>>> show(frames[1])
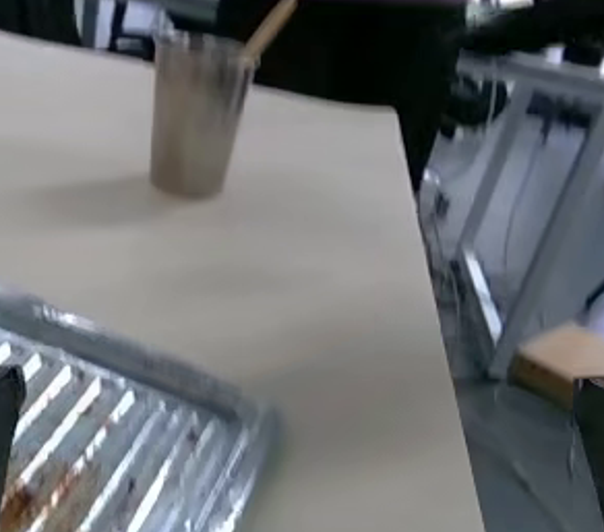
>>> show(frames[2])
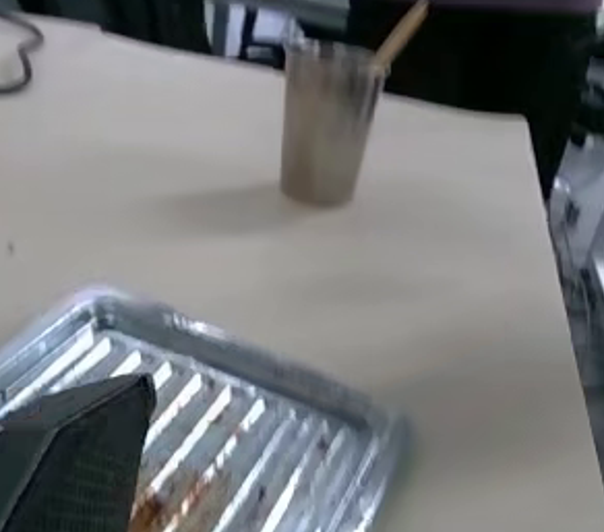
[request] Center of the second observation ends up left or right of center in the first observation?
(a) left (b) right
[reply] a
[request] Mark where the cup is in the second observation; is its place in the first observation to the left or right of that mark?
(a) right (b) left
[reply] b
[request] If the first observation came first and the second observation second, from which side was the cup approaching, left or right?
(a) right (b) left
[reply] b
